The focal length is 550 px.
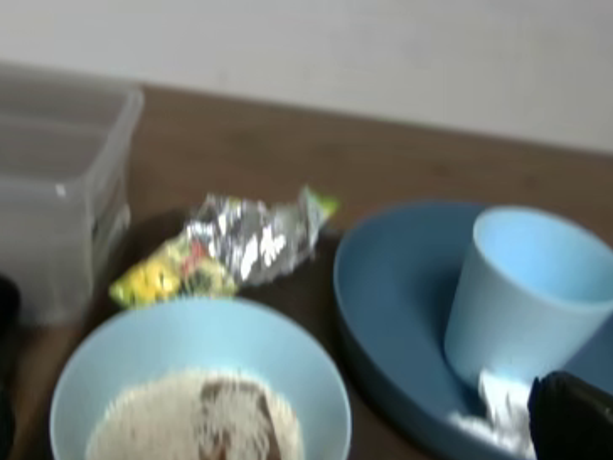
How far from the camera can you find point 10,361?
0.268m

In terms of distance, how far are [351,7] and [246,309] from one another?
15.49 inches

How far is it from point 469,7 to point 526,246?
1.092ft

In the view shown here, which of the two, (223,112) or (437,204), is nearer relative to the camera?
(437,204)

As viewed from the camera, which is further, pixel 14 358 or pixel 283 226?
pixel 283 226

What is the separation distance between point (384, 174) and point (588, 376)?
24.7 cm

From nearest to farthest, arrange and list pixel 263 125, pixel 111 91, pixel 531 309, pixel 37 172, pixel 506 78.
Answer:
pixel 531 309
pixel 111 91
pixel 37 172
pixel 263 125
pixel 506 78

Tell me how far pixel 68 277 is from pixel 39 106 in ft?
0.442

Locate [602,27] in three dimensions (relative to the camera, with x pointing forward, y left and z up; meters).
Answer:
(0.564, -0.299, 0.206)

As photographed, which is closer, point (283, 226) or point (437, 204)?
point (283, 226)

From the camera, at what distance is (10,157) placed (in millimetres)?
364

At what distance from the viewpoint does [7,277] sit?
27.1 centimetres

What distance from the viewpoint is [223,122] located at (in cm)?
54.7

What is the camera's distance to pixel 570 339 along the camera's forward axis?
0.880ft

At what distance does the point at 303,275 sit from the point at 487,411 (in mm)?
146

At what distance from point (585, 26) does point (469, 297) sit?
414 mm

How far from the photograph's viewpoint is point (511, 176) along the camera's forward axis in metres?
0.559

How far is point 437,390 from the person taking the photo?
0.309 metres

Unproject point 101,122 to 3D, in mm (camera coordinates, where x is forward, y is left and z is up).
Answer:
(348, 135, 71)

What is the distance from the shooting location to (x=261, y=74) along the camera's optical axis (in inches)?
23.27

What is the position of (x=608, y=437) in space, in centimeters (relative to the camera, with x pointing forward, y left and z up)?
(7.9, -4.2, -2.9)

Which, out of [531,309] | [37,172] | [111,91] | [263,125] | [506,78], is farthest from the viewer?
[506,78]

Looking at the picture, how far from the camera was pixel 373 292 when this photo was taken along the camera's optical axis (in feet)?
1.137
